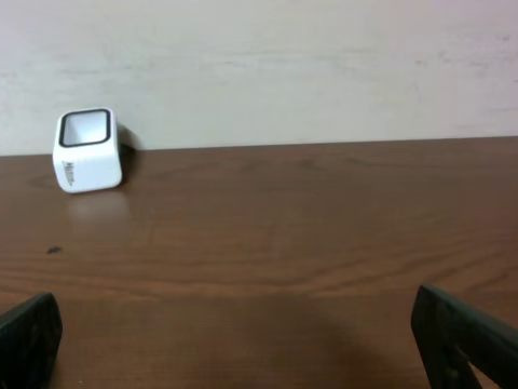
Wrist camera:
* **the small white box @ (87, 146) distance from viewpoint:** 0.47 metres.
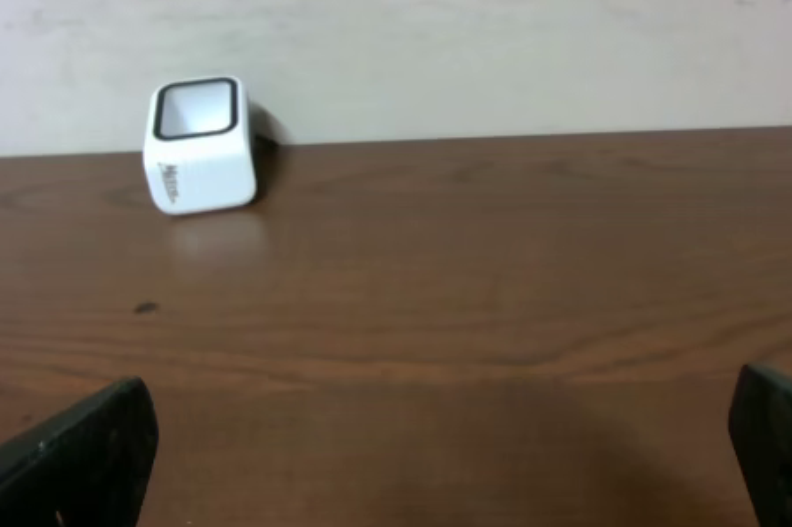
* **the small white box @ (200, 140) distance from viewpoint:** 0.47 metres.
